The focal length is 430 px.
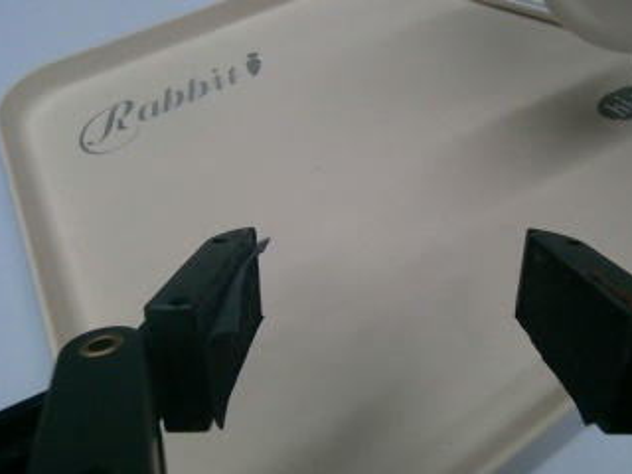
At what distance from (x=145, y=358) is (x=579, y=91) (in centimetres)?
23.2

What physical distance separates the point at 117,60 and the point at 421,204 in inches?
7.47

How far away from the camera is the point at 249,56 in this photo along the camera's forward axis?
245 millimetres

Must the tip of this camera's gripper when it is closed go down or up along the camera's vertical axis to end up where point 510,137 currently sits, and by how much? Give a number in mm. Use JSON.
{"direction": "up", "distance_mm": 55}

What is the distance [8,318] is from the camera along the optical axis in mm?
174

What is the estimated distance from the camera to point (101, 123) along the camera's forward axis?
0.742 ft

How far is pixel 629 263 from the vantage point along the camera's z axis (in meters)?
0.156

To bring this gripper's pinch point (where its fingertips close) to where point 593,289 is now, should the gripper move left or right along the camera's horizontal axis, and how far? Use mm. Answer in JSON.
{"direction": "right", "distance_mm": 30}

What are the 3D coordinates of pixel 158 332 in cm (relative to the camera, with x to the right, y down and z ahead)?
(-2.5, 1.5, 7.0)

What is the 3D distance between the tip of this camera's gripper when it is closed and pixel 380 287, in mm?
51

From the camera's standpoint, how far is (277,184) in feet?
0.637

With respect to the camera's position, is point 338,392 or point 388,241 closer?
point 338,392

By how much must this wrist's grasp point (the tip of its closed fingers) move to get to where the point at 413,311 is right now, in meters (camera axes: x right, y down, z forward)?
(0.017, 0.020, 0.043)

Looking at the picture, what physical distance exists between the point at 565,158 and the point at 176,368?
18.6cm

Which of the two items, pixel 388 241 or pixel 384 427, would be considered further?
pixel 388 241

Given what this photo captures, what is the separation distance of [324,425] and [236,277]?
76mm

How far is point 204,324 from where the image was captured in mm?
72

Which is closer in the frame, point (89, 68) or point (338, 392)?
point (338, 392)

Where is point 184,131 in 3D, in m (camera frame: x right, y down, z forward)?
(-0.064, -0.052, 0.217)

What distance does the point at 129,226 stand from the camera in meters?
0.190

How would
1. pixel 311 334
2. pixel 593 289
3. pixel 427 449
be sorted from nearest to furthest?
pixel 593 289
pixel 427 449
pixel 311 334

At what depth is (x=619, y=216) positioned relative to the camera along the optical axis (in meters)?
0.168

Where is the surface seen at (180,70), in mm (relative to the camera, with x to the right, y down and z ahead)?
(-74, -92, 243)

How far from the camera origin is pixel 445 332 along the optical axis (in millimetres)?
150

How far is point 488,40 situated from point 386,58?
6.0 centimetres

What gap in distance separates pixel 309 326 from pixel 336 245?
35 mm

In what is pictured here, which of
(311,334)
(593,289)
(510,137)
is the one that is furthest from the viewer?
(510,137)
